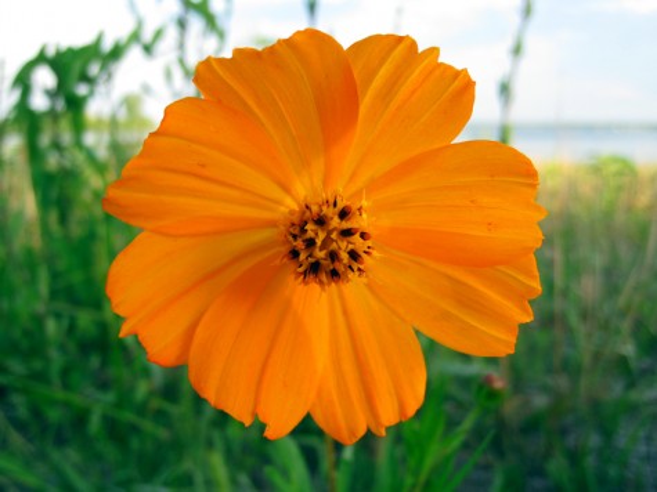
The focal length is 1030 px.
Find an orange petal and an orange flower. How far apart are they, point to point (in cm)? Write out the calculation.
Orange petal: at (202, 174), depth ≈ 13.2 cm
Orange flower: at (324, 234), depth ≈ 14.2 cm
Gap across the image ≈ 1.7 cm
Depth gap = 14.2 − 13.2 = 1.0 cm
Straight-line distance = √(gap across the image² + depth gap²) = √(1.7² + 1.0²) = 2.0 cm
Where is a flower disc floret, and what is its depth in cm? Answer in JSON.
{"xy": [328, 241], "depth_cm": 14.3}
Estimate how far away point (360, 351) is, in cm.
14.1
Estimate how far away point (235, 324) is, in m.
0.136
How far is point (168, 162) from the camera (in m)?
0.129
